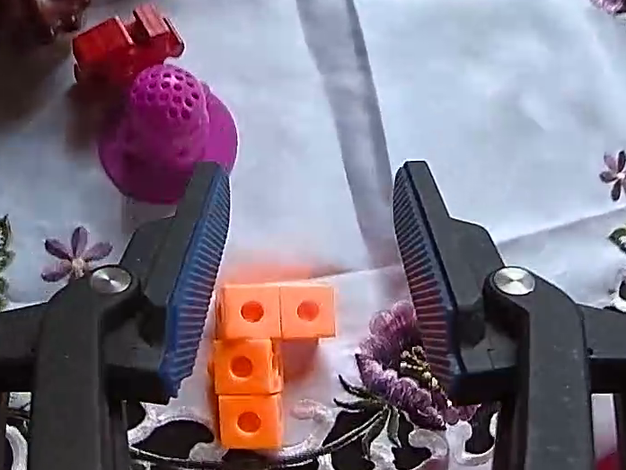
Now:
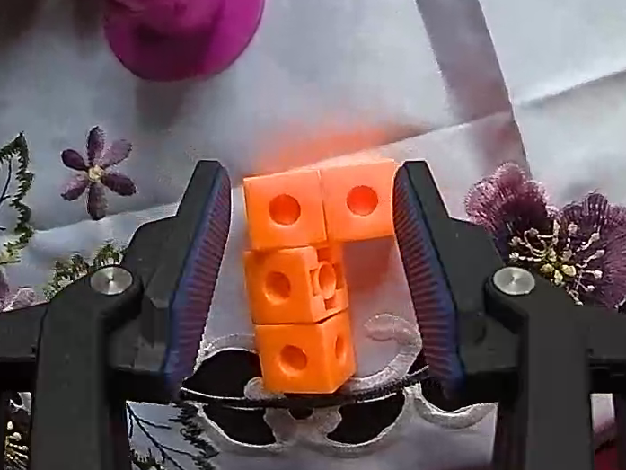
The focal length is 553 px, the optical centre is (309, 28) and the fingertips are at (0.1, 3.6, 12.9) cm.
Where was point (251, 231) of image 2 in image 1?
[224, 325]
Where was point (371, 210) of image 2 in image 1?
[314, 318]
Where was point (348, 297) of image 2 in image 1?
[283, 385]
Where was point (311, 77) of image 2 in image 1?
[268, 220]
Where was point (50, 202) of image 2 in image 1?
[29, 280]
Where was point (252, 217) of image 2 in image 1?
[226, 314]
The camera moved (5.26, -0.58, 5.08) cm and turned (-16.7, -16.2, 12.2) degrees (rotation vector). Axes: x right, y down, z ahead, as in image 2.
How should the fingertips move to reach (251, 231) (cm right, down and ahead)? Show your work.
Match in image 1: (224, 325)
Lens distortion: large, but it mostly cancels out here
With the camera's turn undone = (224, 325) rotated by (16.7, 16.2, -12.2) degrees = (425, 137)
Disparity in x = 425 − 251 = 174 px
Pixels from centre = 425 − 309 = 116 px
Depth = (focal length × move right − pixels from centre × move ahead) / disparity = (553 × 5.26 − 116 × 5.08) / 174 = (2908.78 − 589.28) / 174 = 2319.5 / 174 = 13.3 cm
Right of the camera ≈ -1.5 cm
Down from the camera ≈ 5.2 cm
Offset = (right, down, depth) − fingertips = (-1.5, 5.2, 13.3) − (0.1, 3.6, 12.9) = (-1.6, 1.6, 0.4) cm
Is that point where the fingertips would close? maybe
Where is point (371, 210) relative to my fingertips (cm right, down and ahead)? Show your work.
Match in image 1: (314, 318)
Lens distortion: large, but it mostly cancels out here
With the camera's turn undone = (314, 318) rotated by (16.7, 16.2, -12.2) degrees = (509, 122)
Disparity in x = 509 − 371 = 138 px
Pixels from centre = 509 − 309 = 200 px
Depth = (focal length × move right − pixels from centre × move ahead) / disparity = (553 × 5.26 − 200 × 5.08) / 138 = (2908.78 − 1016) / 138 = 1892.78 / 138 = 13.7 cm
Right of the camera ≈ 1.6 cm
Down from the camera ≈ 4.7 cm
Offset = (right, down, depth) − fingertips = (1.6, 4.7, 13.7) − (0.1, 3.6, 12.9) = (1.5, 1.1, 0.8) cm
Is that point where the fingertips would close? maybe
